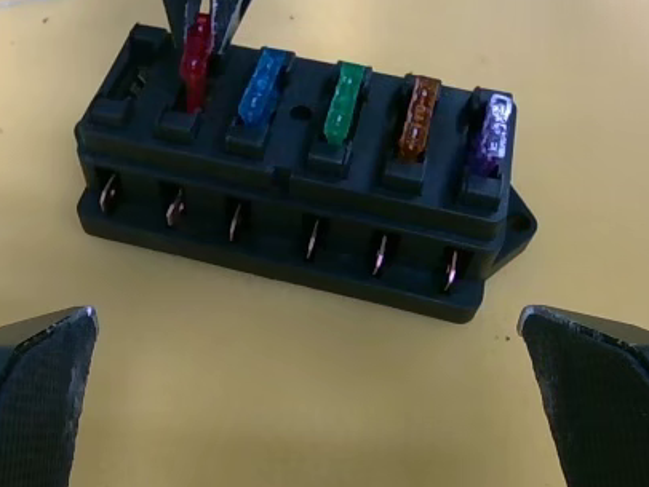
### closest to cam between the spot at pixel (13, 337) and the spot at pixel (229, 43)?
Between the spot at pixel (229, 43) and the spot at pixel (13, 337), the nearer to the camera turns out to be the spot at pixel (13, 337).

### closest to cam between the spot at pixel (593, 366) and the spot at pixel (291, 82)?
Between the spot at pixel (291, 82) and the spot at pixel (593, 366), the nearer to the camera turns out to be the spot at pixel (593, 366).

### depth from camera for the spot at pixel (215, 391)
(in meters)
The camera's distance to the spot at pixel (215, 391) comes out to 0.137 meters.

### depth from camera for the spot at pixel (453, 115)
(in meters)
The spot at pixel (453, 115) has a depth from the camera of 0.151 meters.

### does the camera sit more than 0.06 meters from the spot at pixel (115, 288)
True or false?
true

